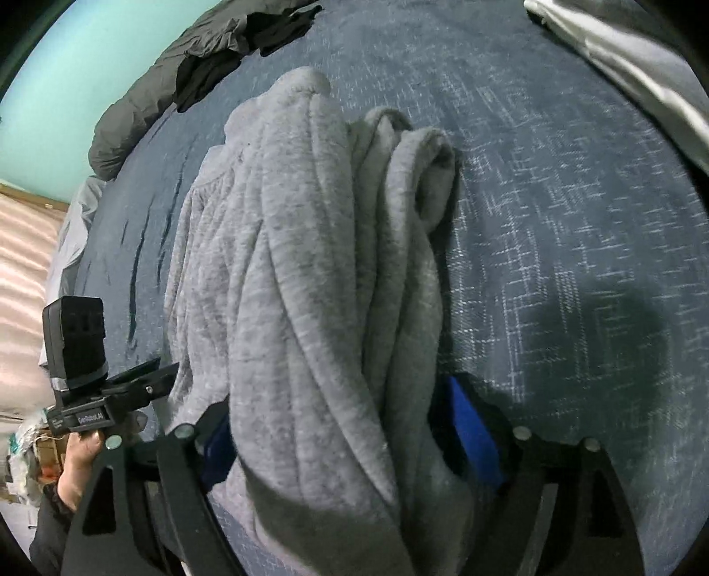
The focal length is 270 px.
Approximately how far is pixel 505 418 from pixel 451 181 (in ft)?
0.400

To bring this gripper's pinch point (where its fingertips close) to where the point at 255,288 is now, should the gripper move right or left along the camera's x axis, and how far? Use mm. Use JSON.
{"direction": "left", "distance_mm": 32}

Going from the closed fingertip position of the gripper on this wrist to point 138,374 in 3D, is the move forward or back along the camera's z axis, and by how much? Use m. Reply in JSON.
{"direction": "forward", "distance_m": 0.074}

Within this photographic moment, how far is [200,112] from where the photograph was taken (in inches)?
15.27

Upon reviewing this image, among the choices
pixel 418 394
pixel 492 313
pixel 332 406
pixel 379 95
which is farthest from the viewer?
pixel 379 95

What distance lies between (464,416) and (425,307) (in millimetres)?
45

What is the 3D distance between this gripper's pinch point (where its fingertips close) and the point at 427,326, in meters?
0.046

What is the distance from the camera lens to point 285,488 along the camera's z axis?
0.068 m

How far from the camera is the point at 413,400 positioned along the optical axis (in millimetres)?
95

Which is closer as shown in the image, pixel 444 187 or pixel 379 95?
pixel 444 187

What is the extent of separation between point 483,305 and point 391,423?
6.9 cm

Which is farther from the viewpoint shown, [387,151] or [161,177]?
[161,177]

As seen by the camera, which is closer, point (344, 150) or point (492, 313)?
point (344, 150)

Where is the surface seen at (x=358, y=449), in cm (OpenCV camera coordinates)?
(0.1, 4.4, 7.3)

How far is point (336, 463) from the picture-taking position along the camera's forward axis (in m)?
0.071

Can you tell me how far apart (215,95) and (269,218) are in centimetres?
57.5

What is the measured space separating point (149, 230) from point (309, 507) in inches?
17.74

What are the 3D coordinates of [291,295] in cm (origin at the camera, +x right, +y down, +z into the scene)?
(-1.9, -0.2, 7.7)

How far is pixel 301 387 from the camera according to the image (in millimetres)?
74

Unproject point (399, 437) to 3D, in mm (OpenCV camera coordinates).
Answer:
(16, 50, 91)

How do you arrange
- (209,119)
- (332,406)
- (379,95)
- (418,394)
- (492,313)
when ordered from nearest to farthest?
1. (332,406)
2. (418,394)
3. (492,313)
4. (379,95)
5. (209,119)

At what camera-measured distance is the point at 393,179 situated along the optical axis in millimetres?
106

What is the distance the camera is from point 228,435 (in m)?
0.078

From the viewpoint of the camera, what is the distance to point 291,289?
3.04 inches

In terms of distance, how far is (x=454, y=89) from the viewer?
0.148 metres

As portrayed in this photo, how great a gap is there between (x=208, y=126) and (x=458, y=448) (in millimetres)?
525

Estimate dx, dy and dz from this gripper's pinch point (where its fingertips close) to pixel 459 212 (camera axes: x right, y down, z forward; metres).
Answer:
(0.054, -0.084, 0.002)
